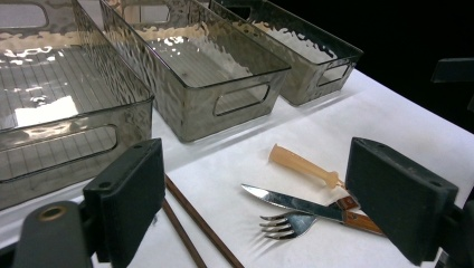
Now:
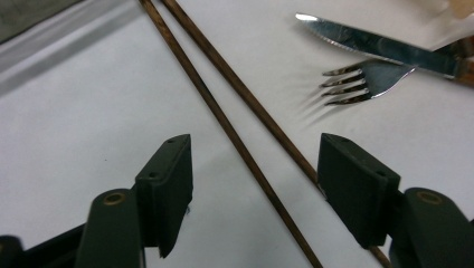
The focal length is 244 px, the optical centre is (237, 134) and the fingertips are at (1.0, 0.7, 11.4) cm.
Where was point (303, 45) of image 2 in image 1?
[247, 203]
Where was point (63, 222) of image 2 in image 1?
out of view
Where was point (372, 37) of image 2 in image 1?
[288, 197]
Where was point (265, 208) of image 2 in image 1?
out of view
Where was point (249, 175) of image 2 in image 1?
out of view
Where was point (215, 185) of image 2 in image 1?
out of view
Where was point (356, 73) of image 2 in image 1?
[283, 220]
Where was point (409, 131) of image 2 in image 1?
[329, 260]
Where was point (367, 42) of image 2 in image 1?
[285, 201]
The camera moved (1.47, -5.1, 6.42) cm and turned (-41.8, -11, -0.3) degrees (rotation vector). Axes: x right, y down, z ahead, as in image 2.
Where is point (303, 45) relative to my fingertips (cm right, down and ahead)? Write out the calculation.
Match in image 1: (247, 203)
Lens distortion: small
Corrected for the turn = (247, 203) rotated by (41.8, 11, 0.3) degrees = (300, 14)
Disparity in y = 14 − 45 = -31 px
Pixels from centre = 14 − 134 = -120 px
Depth = (focal length × move down − pixels from centre × move ahead) ÷ disparity = (244 × (-5.1) − (-120) × 6.42) ÷ (-31) = (-1244.4 − (-770.4)) ÷ (-31) = -474 ÷ (-31) = 15.3 cm
Right of the camera = (x − centre x) × depth ÷ focal length = (303 − 237) × 15.3 ÷ 244 = 4.1 cm
Down from the camera = (y − centre y) × depth ÷ focal length = (45 − 134) × 15.3 ÷ 244 = -5.6 cm
Offset = (right, down, depth) − fingertips = (4.1, -5.6, 15.3) − (1.0, 0.7, 11.4) = (3.1, -6.3, 3.9) cm
Between the fingers? no
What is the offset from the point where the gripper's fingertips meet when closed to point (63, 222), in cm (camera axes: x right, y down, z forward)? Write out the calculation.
Match in image 1: out of view, so can't triangulate
Estimated depth ≈ 13.9 cm
Right of the camera ≈ -10.1 cm
Down from the camera ≈ 5.1 cm
Offset = (right, down, depth) − fingertips = (-10.1, 5.1, 13.9) − (1.0, 0.7, 11.4) = (-11.1, 4.4, 2.5) cm
Between the fingers? no
